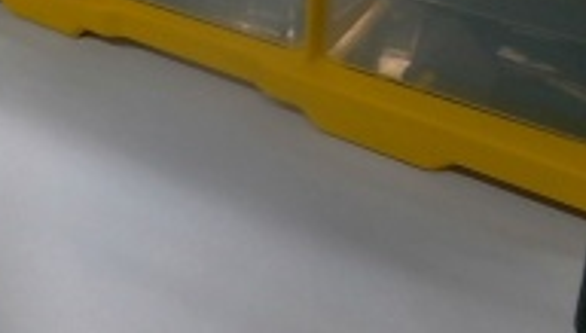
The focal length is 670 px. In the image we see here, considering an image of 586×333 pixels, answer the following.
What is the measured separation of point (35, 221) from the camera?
0.235m

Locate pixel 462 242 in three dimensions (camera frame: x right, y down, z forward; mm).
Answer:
(58, 27, 239)

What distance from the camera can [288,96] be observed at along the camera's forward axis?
11.00 inches

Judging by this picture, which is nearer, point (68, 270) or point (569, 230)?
point (68, 270)

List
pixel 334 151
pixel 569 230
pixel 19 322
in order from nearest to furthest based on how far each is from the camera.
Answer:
pixel 19 322, pixel 569 230, pixel 334 151

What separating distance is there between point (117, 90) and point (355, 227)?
5.19 inches

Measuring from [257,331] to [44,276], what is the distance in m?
0.075

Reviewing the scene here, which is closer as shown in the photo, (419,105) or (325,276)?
(325,276)

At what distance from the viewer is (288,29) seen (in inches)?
10.82

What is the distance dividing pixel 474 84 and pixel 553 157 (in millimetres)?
38

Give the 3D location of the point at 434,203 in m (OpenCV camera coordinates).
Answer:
(0.051, 0.014, 0.253)

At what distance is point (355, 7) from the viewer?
0.835 ft

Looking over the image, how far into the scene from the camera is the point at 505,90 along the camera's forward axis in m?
0.247

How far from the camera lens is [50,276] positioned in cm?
21.7

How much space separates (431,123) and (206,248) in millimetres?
94

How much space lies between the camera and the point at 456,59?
0.250m

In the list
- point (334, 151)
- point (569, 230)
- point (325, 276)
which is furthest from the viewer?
point (334, 151)

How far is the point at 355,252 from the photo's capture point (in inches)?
9.18

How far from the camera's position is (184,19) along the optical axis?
0.302 m

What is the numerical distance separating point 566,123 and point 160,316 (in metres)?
0.153

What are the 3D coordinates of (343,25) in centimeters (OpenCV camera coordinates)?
(1.9, -5.4, 26.1)

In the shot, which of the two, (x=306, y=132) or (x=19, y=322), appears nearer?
(x=19, y=322)

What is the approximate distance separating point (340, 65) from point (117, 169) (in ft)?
0.324
